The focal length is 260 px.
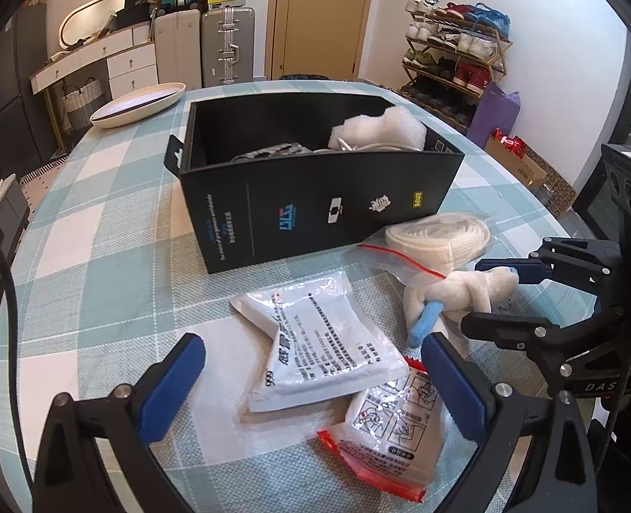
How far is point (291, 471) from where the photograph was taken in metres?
0.090

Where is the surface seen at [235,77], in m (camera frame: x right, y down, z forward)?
(-0.535, -1.199, 1.387)

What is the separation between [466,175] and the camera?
11.60 inches

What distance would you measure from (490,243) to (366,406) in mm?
134

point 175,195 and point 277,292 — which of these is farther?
point 175,195

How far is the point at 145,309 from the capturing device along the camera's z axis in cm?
13.2

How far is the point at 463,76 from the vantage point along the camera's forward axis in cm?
100.8

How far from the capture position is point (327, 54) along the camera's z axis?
1.874 m

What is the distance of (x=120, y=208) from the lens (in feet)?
0.607

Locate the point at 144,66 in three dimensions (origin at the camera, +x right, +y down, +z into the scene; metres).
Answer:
(-1.085, -1.214, 1.049)

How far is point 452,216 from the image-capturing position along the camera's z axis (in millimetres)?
176

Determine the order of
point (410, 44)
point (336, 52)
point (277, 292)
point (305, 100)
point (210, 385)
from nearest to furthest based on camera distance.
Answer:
1. point (210, 385)
2. point (277, 292)
3. point (305, 100)
4. point (410, 44)
5. point (336, 52)

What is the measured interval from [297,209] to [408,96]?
1867 millimetres

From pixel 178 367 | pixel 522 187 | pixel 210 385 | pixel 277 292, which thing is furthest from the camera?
pixel 522 187

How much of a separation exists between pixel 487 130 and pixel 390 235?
1333mm

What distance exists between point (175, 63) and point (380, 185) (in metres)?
1.808

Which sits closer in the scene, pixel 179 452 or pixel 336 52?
pixel 179 452

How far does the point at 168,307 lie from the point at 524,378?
0.242 metres

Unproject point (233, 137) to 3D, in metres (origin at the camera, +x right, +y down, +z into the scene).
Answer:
(-0.070, -0.103, 0.201)

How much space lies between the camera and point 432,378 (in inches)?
3.77

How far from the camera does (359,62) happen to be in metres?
2.010

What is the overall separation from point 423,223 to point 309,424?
14.7 cm

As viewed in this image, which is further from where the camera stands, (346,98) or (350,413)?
(346,98)
